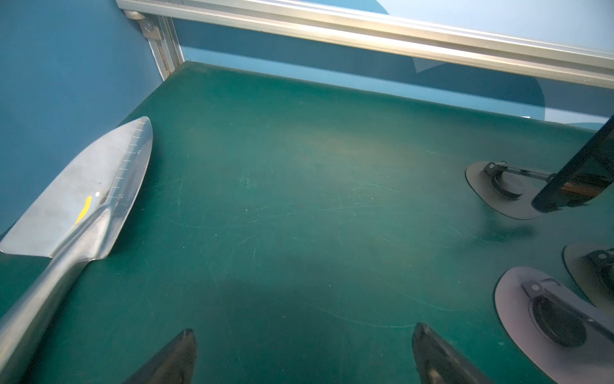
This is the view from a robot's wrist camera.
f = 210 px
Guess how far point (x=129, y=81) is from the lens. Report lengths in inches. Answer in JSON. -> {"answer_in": 12.0}
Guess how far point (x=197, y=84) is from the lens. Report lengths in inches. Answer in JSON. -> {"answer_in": 12.4}
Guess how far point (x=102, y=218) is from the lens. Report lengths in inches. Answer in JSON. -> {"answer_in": 6.5}
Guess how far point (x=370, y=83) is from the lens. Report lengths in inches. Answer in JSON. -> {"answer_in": 14.0}
